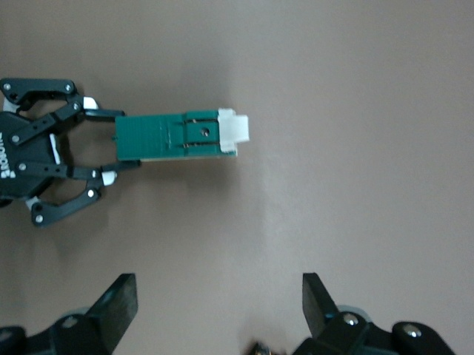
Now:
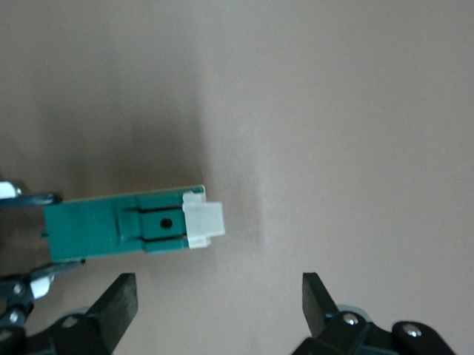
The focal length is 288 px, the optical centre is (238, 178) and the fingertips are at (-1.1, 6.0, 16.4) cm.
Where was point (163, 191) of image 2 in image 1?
[203, 109]
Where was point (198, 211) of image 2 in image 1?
[230, 122]
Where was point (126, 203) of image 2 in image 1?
[174, 118]
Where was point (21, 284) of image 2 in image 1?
[96, 171]
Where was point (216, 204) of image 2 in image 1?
[243, 117]
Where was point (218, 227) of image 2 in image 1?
[244, 134]
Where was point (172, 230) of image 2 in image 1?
[209, 137]
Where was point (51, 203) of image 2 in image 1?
[120, 116]
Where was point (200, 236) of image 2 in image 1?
[229, 141]
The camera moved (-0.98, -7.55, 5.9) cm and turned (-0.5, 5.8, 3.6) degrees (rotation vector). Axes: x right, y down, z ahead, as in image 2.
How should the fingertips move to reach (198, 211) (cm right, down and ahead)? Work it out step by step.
In image 1: (230, 122)
Lens distortion: small
Without the rotation = (230, 122) rotated by (0.5, -5.8, -3.6) degrees = (197, 120)
Disparity in y = 120 − 211 = -91 px
Pixels from centre = 120 − 178 = -58 px
Depth = (focal length × move down − pixels from centre × move ahead) ÷ disparity = (288 × (-7.55) − (-58) × 5.9) ÷ (-91) = (-2174.4 − (-342.2)) ÷ (-91) = -1832.2 ÷ (-91) = 20.1 cm
Right of the camera = (x − centre x) × depth ÷ focal length = (198 − 238) × 20.1 ÷ 288 = -2.8 cm
Down from the camera = (y − centre y) × depth ÷ focal length = (211 − 178) × 20.1 ÷ 288 = 2.3 cm
Offset = (right, down, depth) − fingertips = (-2.8, 2.3, 20.1) − (-1.1, 6.0, 16.4) = (-1.7, -3.7, 3.7) cm
If I closed now, would that point be between the fingertips? no
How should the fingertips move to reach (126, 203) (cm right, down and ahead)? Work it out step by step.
In image 1: (174, 118)
Lens distortion: small
Without the rotation = (174, 118) rotated by (0.5, -5.8, -3.6) degrees = (139, 119)
Disparity in y = 119 − 203 = -84 px
Pixels from centre = 119 − 178 = -59 px
Depth = (focal length × move down − pixels from centre × move ahead) ÷ disparity = (288 × (-7.55) − (-59) × 5.9) ÷ (-84) = (-2174.4 − (-348.1)) ÷ (-84) = -1826.3 ÷ (-84) = 21.7 cm
Right of the camera ≈ -8.6 cm
Down from the camera ≈ 1.9 cm
Offset = (right, down, depth) − fingertips = (-8.6, 1.9, 21.7) − (-1.1, 6.0, 16.4) = (-7.5, -4.1, 5.3) cm
If I closed now, would that point be between the fingertips? no
